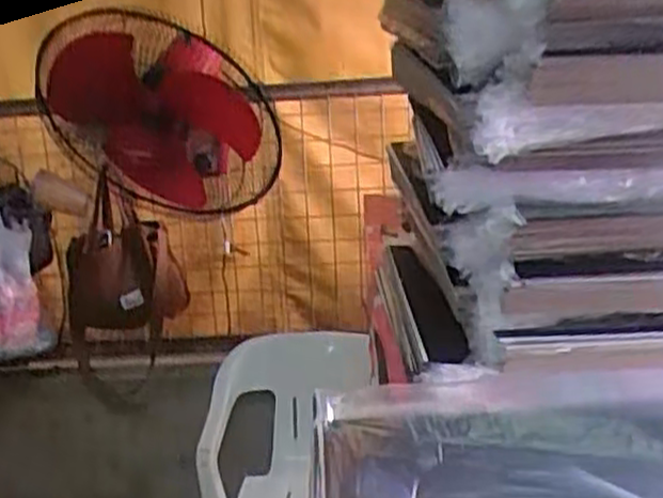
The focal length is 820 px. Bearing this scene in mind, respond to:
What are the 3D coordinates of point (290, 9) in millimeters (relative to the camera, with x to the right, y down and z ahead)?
(-109, -640, 2190)

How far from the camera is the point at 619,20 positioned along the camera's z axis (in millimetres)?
725

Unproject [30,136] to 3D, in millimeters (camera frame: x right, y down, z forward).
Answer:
(-675, -253, 1808)

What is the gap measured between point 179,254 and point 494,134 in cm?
127.4

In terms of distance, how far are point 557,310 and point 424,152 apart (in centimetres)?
32.8

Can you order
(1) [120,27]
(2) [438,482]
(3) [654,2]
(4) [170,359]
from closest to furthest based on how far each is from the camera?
(3) [654,2]
(2) [438,482]
(1) [120,27]
(4) [170,359]

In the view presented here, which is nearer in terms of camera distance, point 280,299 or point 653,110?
point 653,110

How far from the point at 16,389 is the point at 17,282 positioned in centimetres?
42.4

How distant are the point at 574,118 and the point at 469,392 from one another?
30.7 cm

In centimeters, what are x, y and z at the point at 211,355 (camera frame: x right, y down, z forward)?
(-28.0, 24.9, 191.4)

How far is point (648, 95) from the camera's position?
780mm

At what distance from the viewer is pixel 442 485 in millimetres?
773

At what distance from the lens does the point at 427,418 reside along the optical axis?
876mm

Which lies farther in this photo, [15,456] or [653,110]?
[15,456]

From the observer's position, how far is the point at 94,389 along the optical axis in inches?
77.02

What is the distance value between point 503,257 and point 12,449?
5.081 feet

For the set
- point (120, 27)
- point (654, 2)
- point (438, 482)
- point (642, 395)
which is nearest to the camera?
point (654, 2)

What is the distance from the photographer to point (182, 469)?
1917 mm

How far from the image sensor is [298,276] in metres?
2.086

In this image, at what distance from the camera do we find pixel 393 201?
1705 millimetres

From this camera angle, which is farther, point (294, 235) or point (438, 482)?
point (294, 235)

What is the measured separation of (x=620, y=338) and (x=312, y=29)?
4.969 ft

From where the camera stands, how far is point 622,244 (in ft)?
2.839
